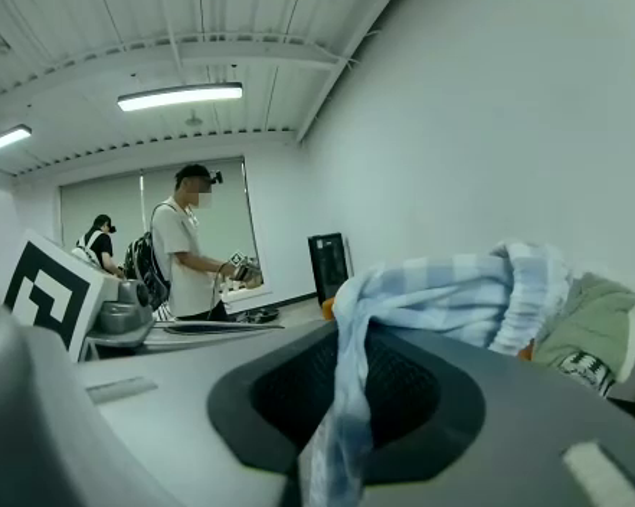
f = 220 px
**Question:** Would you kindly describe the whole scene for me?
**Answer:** In the foreground, a light blue and white checked cloth hangs over a grey surface with a dark recess, and a green cloth lies to the right. Behind it, two people with backpacks and head-worn gear stand near a large window with its shades down, and one of them is holding a device. The room has white walls, a white ceiling with strip lights, and a black-and-white square marker on the left.

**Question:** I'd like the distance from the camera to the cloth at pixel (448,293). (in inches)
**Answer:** 3.6 in

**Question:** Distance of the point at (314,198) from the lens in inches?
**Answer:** 140.5 in

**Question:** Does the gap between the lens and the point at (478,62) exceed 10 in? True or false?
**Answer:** true

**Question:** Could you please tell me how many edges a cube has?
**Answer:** A cube has twelve edges.

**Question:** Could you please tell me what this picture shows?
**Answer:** It shows a close view of a grey surface with a dark recess and a blue-and-white checked cloth draped over it, with two people wearing backpacks standing farther back in a white room.

